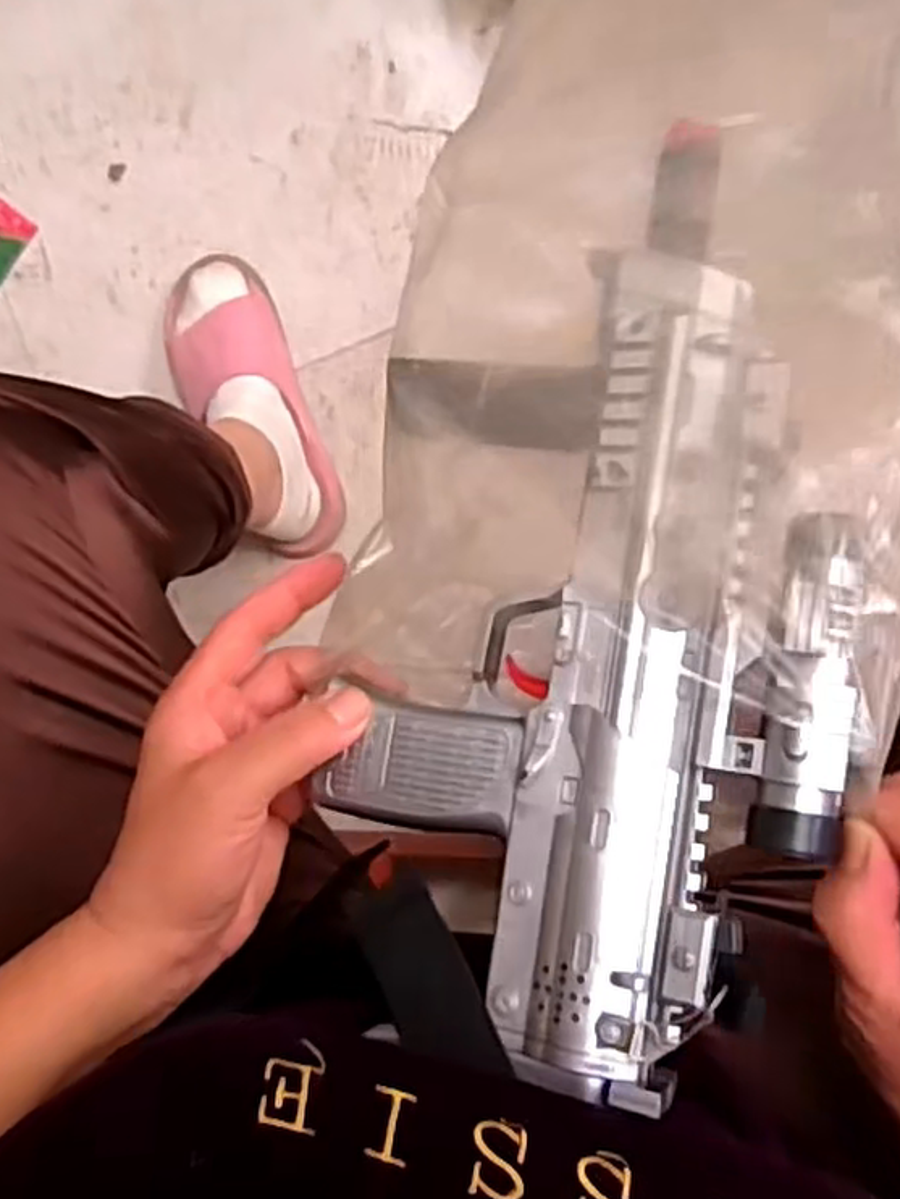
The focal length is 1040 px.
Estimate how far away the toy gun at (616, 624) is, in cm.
33.9
